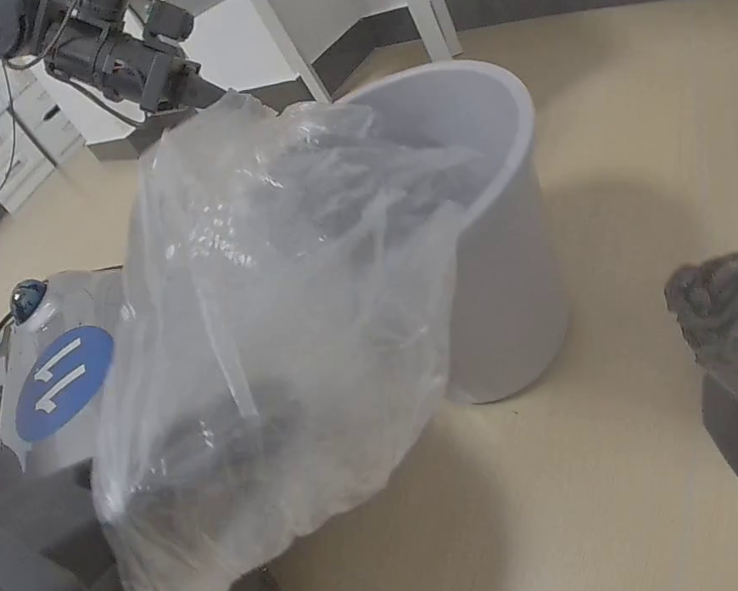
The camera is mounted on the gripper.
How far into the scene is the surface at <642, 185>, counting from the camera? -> 429 millimeters.
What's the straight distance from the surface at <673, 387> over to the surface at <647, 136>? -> 335 millimeters.
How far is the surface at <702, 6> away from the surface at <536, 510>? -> 860 millimeters.
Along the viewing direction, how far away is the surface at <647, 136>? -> 459 millimeters.
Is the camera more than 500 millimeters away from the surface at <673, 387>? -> No.
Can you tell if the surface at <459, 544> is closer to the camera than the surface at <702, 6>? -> Yes.
